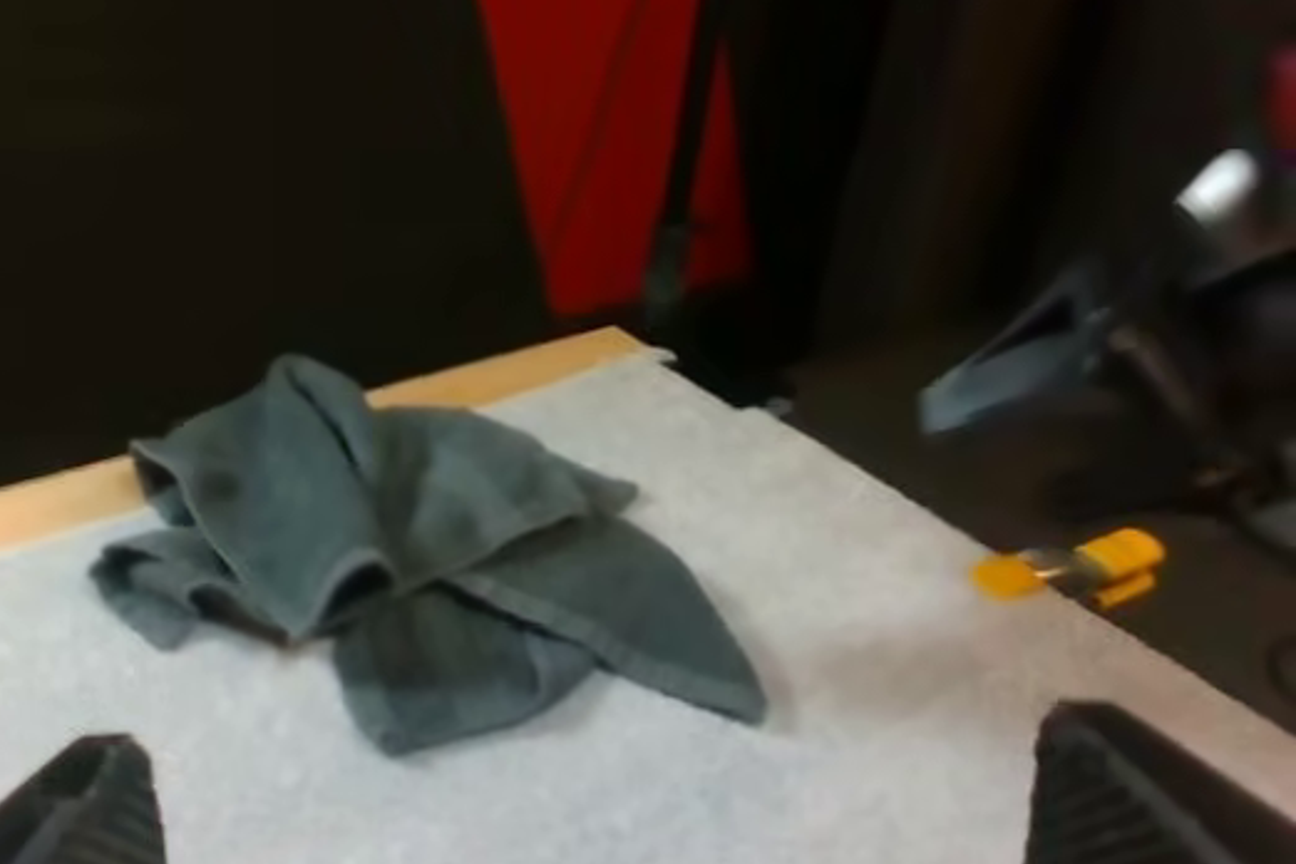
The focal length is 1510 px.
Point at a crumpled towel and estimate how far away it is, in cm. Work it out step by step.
Location: (415, 562)
Edge pixels: (132, 443), (722, 716)
Apparent size = √((722 − 132)² + (716 − 443)²) = 650 px
Real size ≈ 32.3 cm
Depth = focal length × real size ÷ apparent size = 1510 × 32.3 ÷ 650 = 75.0 cm
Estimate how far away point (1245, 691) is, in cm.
108.9
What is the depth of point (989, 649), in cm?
74.3
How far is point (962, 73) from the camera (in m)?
1.42
